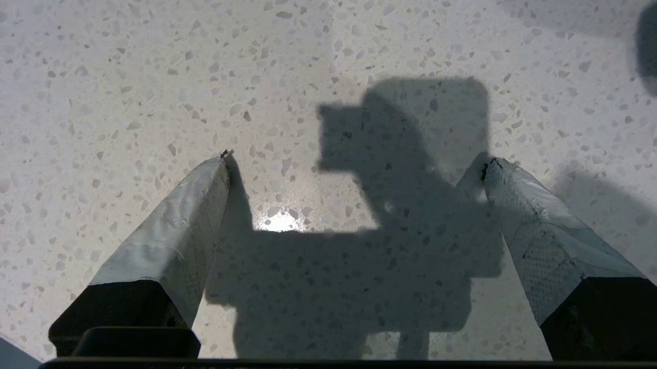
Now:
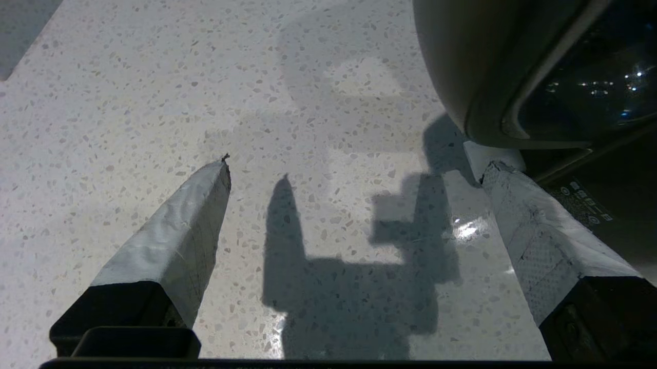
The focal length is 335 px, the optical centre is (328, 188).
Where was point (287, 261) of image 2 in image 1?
[426, 162]
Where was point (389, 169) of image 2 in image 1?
[581, 59]
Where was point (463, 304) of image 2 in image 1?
[637, 246]
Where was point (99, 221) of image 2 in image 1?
[161, 66]
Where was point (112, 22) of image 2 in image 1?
out of view
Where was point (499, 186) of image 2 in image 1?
on the gripper
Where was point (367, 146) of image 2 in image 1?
[557, 19]
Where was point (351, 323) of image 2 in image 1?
[498, 250]
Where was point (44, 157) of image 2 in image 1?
out of view
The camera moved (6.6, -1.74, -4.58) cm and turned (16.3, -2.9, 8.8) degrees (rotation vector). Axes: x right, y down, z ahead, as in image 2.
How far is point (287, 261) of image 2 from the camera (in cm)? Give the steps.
Same point in image 1: (426, 162)
Lens distortion: small
With the camera's turn undone = (426, 162) rotated by (-16.3, 2.9, -8.8) degrees = (448, 242)
Disparity in x = 448 − 287 = 161 px
Pixels from centre = 448 − 328 = 120 px
Depth = (focal length × move right − pixels from centre × move ahead) / disparity = (335 × 6.6 − 120 × (-4.58)) / 161 = (2211 − (-549.6)) / 161 = 2760.6 / 161 = 17.1 cm
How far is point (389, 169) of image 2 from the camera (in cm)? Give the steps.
Same point in image 1: (581, 59)
Lens distortion: small
With the camera's turn undone = (581, 59) rotated by (-16.3, 2.9, -8.8) degrees = (572, 121)
Disparity in x = 572 − 389 = 183 px
Pixels from centre = 572 − 328 = 244 px
Depth = (focal length × move right − pixels from centre × move ahead) / disparity = (335 × 6.6 − 244 × (-4.58)) / 183 = (2211 − (-1117.52)) / 183 = 3328.52 / 183 = 18.2 cm
